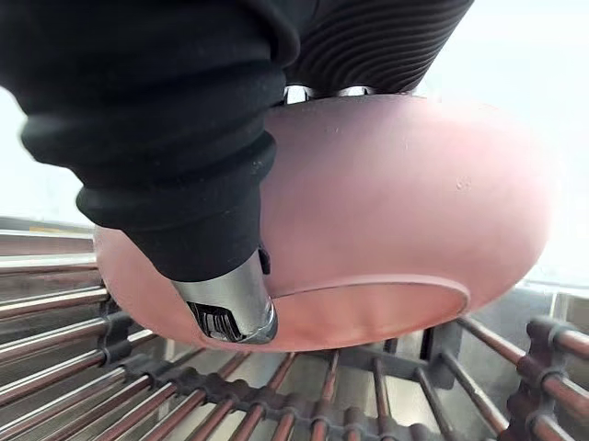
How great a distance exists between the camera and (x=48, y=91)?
0.042m

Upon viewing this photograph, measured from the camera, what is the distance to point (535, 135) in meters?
0.088

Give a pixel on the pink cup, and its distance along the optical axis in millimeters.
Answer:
(395, 221), 86 millimeters

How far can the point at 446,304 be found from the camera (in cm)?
14.4

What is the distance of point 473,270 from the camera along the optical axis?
0.101 m

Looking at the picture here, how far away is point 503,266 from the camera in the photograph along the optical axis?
4.19 inches

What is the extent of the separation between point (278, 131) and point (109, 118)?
5.0 cm

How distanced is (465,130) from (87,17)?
0.091 m

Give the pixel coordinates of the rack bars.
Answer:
[318, 430]

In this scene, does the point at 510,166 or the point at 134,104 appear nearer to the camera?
the point at 134,104

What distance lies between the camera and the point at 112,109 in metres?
0.043

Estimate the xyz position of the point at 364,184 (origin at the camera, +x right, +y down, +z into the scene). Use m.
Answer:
(0.023, -0.014, 0.083)

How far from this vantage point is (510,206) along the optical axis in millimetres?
91

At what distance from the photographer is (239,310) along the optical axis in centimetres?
8.7

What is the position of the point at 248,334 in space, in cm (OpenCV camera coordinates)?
(-1.3, 3.6, 9.5)

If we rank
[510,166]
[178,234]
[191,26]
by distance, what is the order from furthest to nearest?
[510,166]
[178,234]
[191,26]

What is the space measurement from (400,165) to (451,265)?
0.041m

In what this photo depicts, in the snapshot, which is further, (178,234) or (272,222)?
(272,222)

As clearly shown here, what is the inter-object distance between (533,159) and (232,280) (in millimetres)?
100
